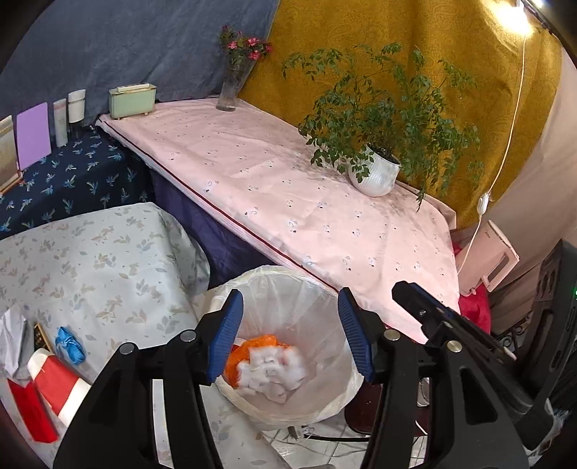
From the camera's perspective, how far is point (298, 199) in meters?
0.522

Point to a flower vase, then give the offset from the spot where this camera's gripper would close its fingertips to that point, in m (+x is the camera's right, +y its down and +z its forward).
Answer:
(229,90), offset (-0.281, -0.710, 0.730)

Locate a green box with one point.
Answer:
[132, 99]

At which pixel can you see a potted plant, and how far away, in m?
[375,177], 0.610 m

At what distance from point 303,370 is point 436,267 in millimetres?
440

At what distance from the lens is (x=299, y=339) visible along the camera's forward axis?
454 millimetres

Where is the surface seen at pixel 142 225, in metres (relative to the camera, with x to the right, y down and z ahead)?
(-0.279, -0.017, 0.356)

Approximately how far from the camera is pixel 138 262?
301 mm

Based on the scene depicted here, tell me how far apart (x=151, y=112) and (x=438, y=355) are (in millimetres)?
1032

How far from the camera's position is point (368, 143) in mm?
642

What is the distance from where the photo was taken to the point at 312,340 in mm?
422

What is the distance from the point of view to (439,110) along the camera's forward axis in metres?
0.570

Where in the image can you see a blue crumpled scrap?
[69,348]

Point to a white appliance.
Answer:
(487,260)

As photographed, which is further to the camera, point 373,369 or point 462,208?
point 462,208

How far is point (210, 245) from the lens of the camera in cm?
74.6

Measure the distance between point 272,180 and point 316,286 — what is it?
11.60 inches

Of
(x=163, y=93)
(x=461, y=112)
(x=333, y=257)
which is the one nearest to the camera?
(x=333, y=257)

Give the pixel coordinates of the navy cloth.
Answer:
[72, 177]

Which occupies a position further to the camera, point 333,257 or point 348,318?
point 333,257

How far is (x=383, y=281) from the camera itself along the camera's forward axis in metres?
0.405

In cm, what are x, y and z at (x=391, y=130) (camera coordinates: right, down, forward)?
(32.3, -32.7, 59.2)

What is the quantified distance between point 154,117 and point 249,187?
0.576m
